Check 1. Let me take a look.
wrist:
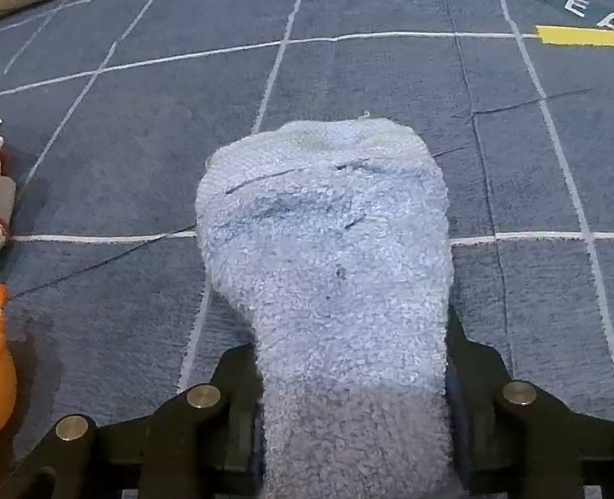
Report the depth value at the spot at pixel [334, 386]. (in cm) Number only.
8.2
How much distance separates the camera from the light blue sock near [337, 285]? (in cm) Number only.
9.7
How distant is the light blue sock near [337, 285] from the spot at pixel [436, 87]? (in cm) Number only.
12.0
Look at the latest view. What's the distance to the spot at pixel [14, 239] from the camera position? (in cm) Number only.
17.4
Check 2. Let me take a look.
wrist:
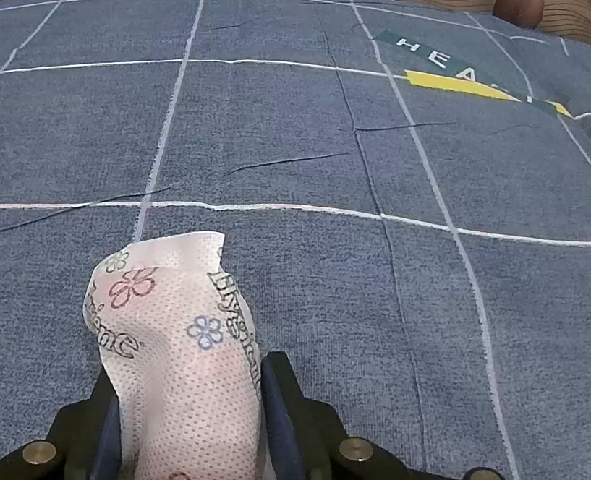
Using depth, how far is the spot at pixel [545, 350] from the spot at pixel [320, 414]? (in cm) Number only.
10.2
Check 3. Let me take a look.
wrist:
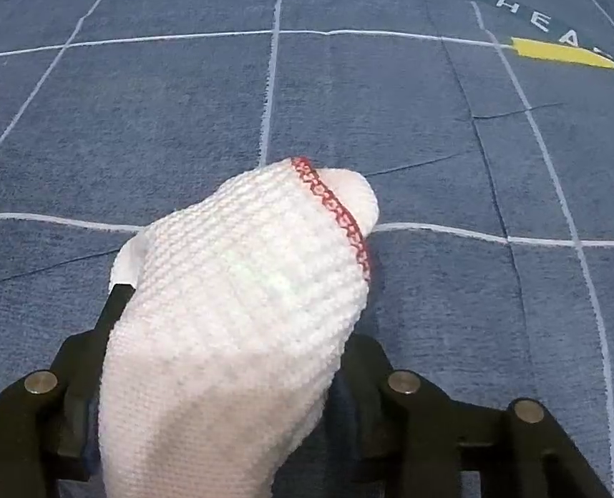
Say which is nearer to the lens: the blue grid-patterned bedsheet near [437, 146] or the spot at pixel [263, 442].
spot at pixel [263, 442]
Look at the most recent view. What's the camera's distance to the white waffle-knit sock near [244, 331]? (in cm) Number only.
8.0
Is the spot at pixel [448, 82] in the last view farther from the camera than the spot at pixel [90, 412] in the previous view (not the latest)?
Yes.
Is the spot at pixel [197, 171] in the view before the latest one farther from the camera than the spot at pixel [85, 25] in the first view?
No.
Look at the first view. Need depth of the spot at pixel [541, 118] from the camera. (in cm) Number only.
15.7
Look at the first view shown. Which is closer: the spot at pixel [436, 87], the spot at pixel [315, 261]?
spot at pixel [315, 261]
